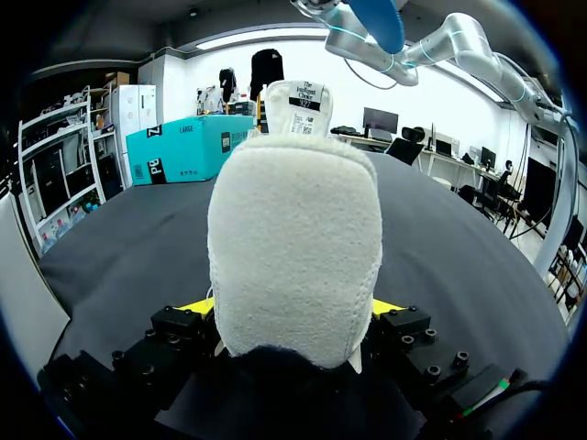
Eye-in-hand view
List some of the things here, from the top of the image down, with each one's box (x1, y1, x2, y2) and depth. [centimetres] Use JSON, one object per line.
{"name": "black computer monitor", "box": [363, 107, 399, 134], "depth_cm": 256.6}
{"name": "teal cardboard box", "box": [127, 115, 253, 185], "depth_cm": 37.3}
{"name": "black office chair", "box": [386, 127, 426, 166], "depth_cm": 182.3}
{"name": "white fabric shoe tongue", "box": [208, 135, 382, 372], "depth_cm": 5.3}
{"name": "white desk", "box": [338, 135, 392, 152], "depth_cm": 244.3}
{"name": "black computer monitor", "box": [436, 139, 452, 156], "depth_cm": 234.1}

